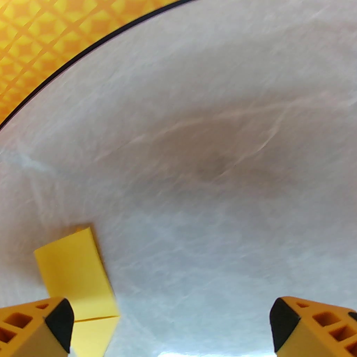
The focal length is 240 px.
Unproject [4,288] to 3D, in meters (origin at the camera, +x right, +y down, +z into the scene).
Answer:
(-0.364, 0.225, 0.339)

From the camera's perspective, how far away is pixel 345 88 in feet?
0.554

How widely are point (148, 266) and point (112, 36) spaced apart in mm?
387

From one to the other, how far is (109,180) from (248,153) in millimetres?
155

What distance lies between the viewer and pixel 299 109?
0.614 feet

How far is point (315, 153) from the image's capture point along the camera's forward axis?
174 mm

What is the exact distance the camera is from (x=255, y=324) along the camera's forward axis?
159 mm

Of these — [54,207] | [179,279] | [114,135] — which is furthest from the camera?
[54,207]

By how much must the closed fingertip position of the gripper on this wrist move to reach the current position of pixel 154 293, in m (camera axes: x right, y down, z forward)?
(-0.021, 0.057, 0.119)

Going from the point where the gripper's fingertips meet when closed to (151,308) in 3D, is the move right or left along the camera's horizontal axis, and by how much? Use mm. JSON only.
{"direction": "left", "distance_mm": 23}

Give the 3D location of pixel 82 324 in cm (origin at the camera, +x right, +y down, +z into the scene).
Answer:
(-12.1, 18.3, 23.3)

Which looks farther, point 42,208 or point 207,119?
point 42,208

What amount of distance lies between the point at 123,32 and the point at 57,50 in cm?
15.8

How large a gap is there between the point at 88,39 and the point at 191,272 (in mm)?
442

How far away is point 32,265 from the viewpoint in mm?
300

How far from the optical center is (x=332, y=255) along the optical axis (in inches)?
5.82

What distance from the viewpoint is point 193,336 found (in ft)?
0.585

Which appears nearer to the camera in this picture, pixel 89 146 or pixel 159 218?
pixel 159 218

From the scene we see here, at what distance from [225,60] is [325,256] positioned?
0.719 feet

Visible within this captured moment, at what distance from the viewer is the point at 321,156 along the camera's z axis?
171 mm

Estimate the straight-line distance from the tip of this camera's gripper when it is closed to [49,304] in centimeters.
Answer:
5.1

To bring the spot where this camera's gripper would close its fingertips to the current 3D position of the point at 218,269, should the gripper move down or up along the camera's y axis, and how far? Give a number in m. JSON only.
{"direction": "down", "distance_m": 0.023}

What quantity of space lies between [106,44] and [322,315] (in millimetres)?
447

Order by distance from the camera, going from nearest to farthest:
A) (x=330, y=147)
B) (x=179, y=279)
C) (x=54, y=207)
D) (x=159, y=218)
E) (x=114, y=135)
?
(x=330, y=147), (x=179, y=279), (x=159, y=218), (x=114, y=135), (x=54, y=207)

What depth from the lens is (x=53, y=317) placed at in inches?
2.58

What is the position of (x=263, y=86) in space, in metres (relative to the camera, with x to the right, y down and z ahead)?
(0.085, -0.092, 0.208)
